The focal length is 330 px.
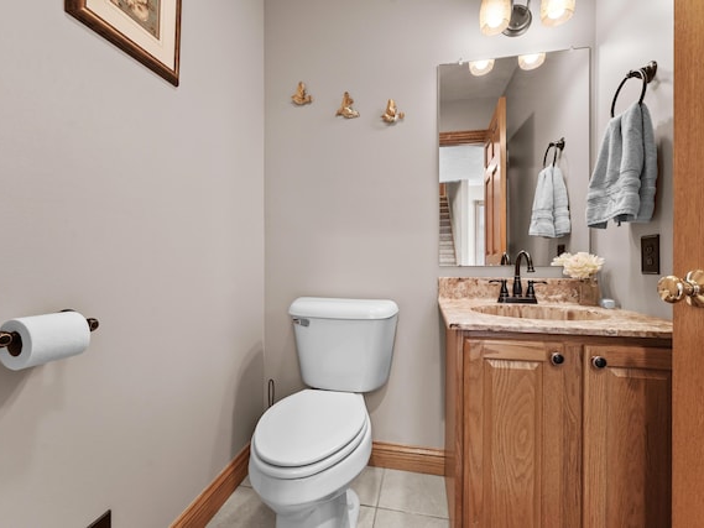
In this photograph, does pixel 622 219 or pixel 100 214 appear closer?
pixel 100 214

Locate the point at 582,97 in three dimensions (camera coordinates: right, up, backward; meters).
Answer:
(1.04, 0.75, -1.46)

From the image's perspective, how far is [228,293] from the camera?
1447 millimetres

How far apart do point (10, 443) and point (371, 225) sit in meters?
1.35

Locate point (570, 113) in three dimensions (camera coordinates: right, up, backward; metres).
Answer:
(1.00, 0.69, -1.48)

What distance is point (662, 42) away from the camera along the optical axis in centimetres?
100

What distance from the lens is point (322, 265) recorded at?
1678mm

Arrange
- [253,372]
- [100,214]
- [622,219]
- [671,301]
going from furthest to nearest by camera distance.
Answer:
[253,372]
[622,219]
[100,214]
[671,301]

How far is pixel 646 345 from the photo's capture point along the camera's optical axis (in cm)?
88

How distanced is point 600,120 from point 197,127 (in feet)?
5.47

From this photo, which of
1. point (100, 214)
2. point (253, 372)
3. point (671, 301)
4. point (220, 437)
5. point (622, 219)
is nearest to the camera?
point (671, 301)

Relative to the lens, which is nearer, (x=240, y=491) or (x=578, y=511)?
(x=578, y=511)

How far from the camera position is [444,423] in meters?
1.54

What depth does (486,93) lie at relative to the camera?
154 centimetres

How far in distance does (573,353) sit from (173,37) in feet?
5.23

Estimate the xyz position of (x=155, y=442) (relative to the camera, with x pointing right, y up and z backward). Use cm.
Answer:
(-62, -56, -106)

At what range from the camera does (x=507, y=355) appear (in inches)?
37.4

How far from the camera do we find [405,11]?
5.17ft

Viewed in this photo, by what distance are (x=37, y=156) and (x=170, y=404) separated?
2.65 feet

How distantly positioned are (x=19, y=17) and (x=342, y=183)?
1.15 m

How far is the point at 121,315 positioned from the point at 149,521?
0.65 m

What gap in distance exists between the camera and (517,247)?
1530 mm

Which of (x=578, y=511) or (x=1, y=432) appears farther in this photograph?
(x=578, y=511)
